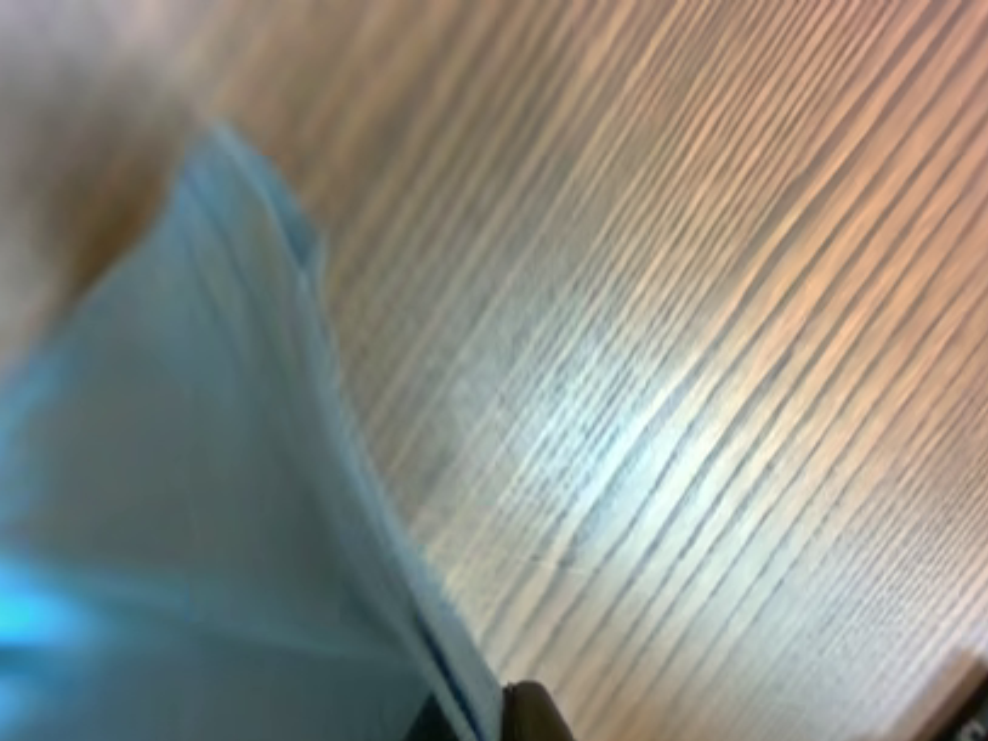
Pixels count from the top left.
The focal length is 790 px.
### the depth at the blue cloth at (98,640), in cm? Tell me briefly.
18.1 cm.

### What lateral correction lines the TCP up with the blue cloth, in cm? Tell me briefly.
Should be 9.0 cm to the left.

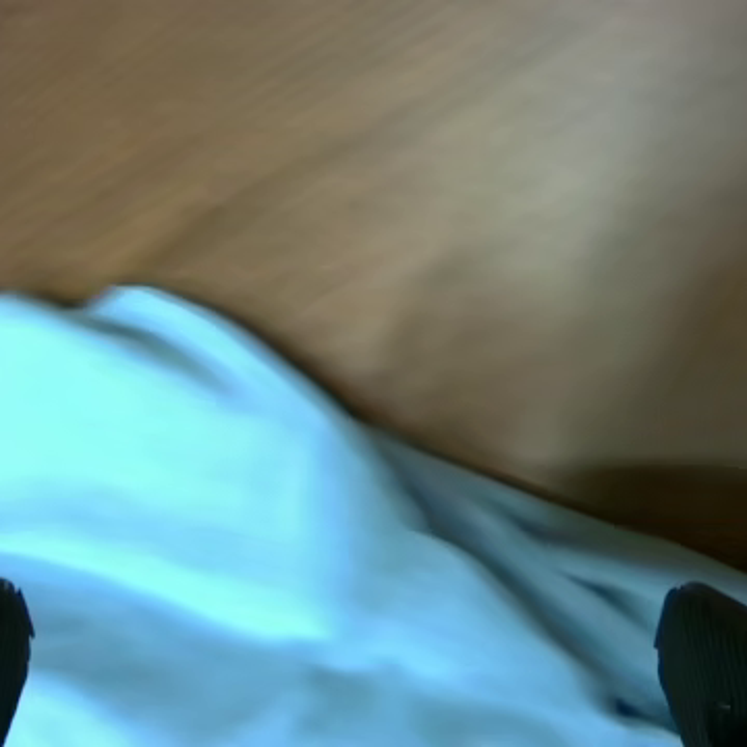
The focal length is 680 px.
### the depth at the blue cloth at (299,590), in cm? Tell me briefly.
21.5 cm.

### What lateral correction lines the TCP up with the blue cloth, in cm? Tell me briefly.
Should be 1.4 cm to the left.

